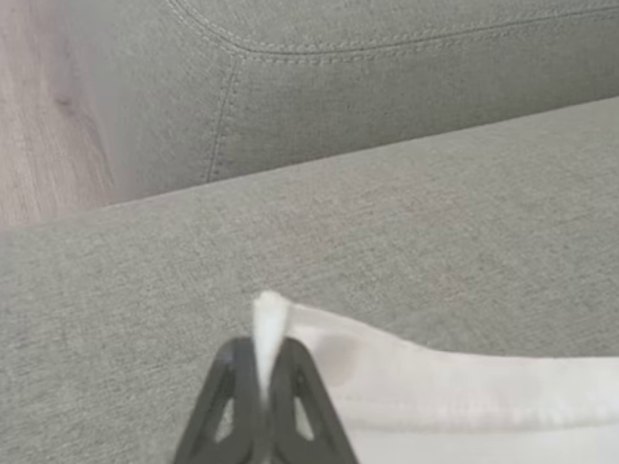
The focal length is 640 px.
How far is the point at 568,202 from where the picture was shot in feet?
0.83

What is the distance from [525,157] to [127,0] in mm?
278

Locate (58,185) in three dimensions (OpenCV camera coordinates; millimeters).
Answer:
(-292, -54, 739)

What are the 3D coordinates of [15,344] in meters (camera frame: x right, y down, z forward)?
(-0.090, 0.034, 0.188)

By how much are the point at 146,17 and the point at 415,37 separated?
0.534ft

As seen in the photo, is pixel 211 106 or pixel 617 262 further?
pixel 211 106

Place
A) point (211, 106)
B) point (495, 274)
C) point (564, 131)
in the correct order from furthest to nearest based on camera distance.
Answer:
point (211, 106), point (564, 131), point (495, 274)

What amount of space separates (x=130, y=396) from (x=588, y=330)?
0.462 ft

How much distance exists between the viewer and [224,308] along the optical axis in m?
0.20

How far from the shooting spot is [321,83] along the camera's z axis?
379 millimetres

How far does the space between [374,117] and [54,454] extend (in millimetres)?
287

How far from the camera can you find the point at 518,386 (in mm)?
172

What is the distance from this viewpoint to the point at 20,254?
218mm

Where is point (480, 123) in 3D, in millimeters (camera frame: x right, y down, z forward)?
(109, -68, 428)

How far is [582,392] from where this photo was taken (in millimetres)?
174

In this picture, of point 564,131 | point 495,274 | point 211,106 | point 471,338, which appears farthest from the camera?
point 211,106

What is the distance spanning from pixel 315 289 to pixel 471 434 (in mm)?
71

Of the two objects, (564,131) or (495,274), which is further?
(564,131)

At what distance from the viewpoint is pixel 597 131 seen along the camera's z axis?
0.961 feet

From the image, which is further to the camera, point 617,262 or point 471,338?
point 617,262

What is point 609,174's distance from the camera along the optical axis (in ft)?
0.88

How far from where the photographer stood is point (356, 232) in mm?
234

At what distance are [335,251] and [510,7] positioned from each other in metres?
0.27
